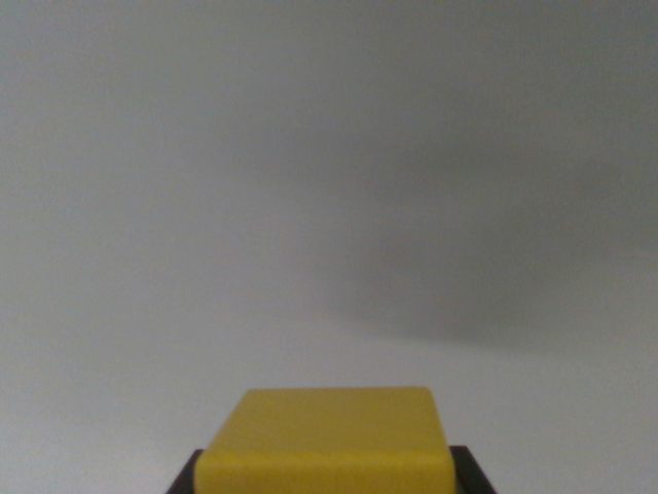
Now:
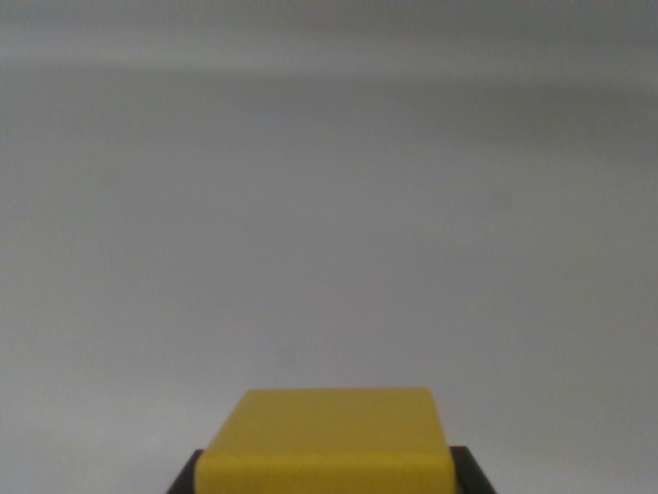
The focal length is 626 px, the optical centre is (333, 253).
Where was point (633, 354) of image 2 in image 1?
out of view
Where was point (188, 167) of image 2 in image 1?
[52, 128]
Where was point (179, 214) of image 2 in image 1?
[38, 210]
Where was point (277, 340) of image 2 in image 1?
[205, 425]
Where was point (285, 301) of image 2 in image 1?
[219, 358]
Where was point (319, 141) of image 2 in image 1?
[276, 83]
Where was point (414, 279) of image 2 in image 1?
[442, 323]
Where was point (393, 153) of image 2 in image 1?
[405, 104]
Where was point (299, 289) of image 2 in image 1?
[243, 339]
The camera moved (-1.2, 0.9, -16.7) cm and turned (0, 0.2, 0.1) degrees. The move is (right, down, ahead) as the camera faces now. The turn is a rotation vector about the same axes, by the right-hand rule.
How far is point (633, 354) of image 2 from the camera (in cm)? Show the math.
In image 1: out of view, so can't triangulate
Estimated depth ~ 38.6 cm
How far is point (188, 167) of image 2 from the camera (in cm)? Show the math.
In image 1: (52, 128)
Lens distortion: small
Without the rotation = (52, 128) rotated by (0, -0.2, -0.1) degrees = (49, 128)
Disparity in x = 49 - 188 = -139 px
Pixels from centre = 49 - 333 = -284 px
Depth = (focal length * move right - pixels from centre * move ahead) / disparity = (626 * (-1.2) - (-284) * (-16.7)) / (-139) = (-751.2 - 4742.8) / (-139) = -5494 / (-139) = 39.5 cm
